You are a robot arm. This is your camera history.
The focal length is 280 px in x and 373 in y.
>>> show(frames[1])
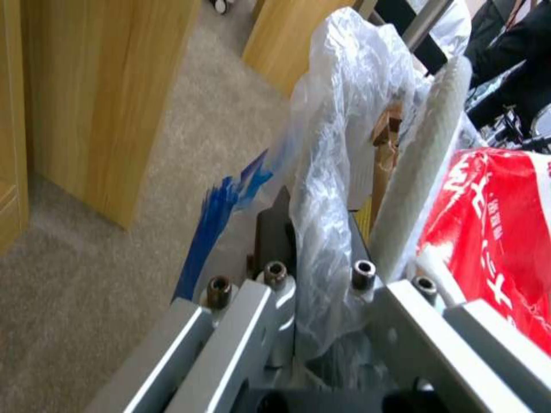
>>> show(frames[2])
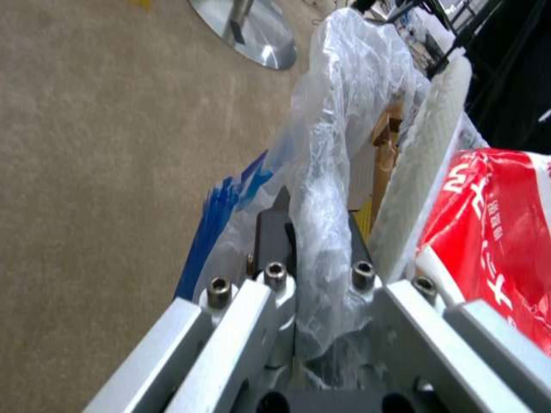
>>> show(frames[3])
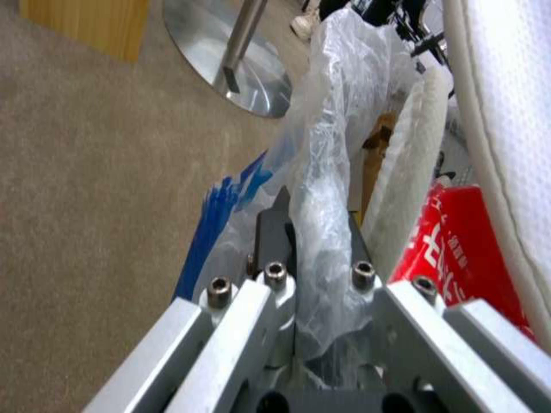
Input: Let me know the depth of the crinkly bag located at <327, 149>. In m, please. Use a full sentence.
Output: In camera coordinates, the crinkly bag located at <327, 149> has a depth of 0.102 m.
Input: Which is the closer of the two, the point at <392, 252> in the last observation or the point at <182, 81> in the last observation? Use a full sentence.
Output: Of the point at <392, 252> in the last observation and the point at <182, 81> in the last observation, the one in front from the camera's view is the point at <392, 252> in the last observation.
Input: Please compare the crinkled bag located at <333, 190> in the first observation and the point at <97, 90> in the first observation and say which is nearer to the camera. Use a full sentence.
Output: Of the crinkled bag located at <333, 190> in the first observation and the point at <97, 90> in the first observation, the lower depth value goes to the crinkled bag located at <333, 190> in the first observation.
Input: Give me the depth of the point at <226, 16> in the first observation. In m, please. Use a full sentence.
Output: The point at <226, 16> in the first observation is at a depth of 1.085 m.
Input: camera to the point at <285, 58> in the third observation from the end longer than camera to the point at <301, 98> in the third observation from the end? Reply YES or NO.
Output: YES.
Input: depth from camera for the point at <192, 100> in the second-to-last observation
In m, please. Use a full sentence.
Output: The point at <192, 100> in the second-to-last observation appears at a camera distance of 0.770 m.
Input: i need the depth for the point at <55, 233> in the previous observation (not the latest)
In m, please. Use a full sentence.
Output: The depth at the point at <55, 233> in the previous observation (not the latest) is 0.447 m.
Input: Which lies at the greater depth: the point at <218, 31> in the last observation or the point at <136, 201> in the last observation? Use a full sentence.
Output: Comparing how far the point at <218, 31> in the last observation and the point at <136, 201> in the last observation are from the camera, the farther is the point at <218, 31> in the last observation.
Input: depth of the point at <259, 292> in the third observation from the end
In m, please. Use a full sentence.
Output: The z-distance from the camera to the point at <259, 292> in the third observation from the end is 0.081 m.
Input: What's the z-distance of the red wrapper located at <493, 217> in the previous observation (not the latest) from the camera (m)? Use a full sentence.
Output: The range from the camera to the red wrapper located at <493, 217> in the previous observation (not the latest) is 0.148 m.
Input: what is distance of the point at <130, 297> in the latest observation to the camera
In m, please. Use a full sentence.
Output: The z-distance from the camera to the point at <130, 297> in the latest observation is 0.487 m.
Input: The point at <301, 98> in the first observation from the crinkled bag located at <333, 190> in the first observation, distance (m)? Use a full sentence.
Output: The estimated distance from the crinkled bag located at <333, 190> in the first observation to the point at <301, 98> in the first observation is 0.046 m.
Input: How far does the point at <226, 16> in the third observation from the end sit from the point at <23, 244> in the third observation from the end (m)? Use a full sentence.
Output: Between the point at <23, 244> in the third observation from the end and the point at <226, 16> in the third observation from the end, the distance is 0.919 m.
